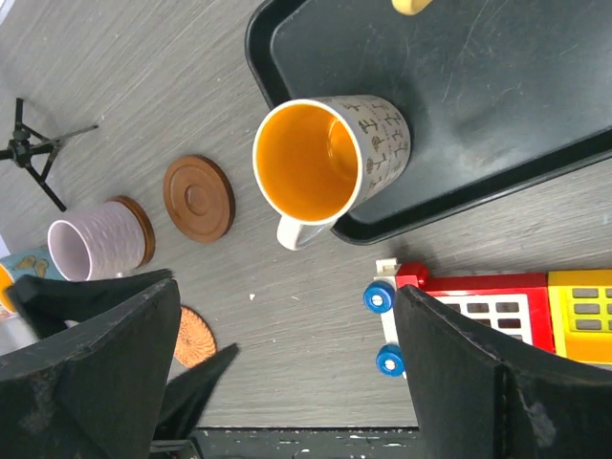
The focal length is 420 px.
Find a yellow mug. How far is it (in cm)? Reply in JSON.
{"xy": [331, 141], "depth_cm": 37.6}
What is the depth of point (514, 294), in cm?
32.3
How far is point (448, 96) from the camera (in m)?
0.338
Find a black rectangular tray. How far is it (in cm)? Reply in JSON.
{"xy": [534, 85], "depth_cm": 30.6}
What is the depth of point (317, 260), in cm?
45.7
